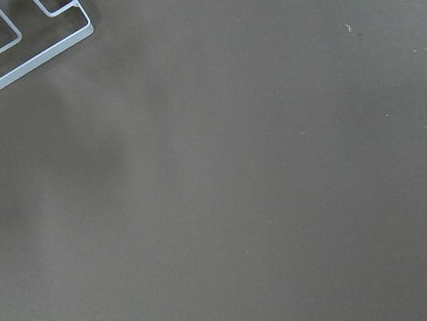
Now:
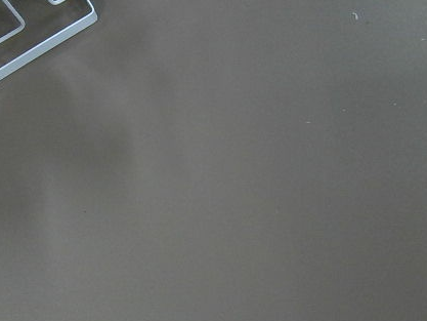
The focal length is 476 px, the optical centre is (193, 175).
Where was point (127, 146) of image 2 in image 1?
[122, 156]
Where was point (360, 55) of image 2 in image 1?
[353, 67]
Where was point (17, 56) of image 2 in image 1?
[14, 68]
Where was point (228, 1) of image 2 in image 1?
[223, 13]
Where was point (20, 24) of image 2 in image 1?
[17, 36]
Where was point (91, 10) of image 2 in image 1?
[87, 22]
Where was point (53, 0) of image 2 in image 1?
[50, 12]
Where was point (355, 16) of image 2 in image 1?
[348, 28]
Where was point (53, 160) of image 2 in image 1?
[49, 170]
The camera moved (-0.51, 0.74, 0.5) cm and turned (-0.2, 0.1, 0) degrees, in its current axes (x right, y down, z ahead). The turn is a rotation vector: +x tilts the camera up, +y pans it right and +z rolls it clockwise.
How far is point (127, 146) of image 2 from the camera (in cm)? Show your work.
In image 1: (122, 156)
Lens distortion: small
Without the rotation = (122, 156) rotated by (0.2, -0.1, 0) degrees = (121, 154)
Shift in y = 154 - 146 = 8 px, too small to triangulate
Depth ≈ 40.3 cm
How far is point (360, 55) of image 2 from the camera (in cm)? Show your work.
In image 1: (353, 67)
Lens distortion: small
Without the rotation = (353, 67) rotated by (0.2, -0.1, 0) degrees = (352, 65)
Shift in y = 65 - 55 = 10 px
Pixels from centre = 65 - 175 = -110 px
Depth = (focal length · move down - pixels from centre · move ahead) / shift = (476 · 0.74 - (-110) · 0.5) / 10 = (352.24 - (-55)) / 10 = 407.24 / 10 = 40.7 cm
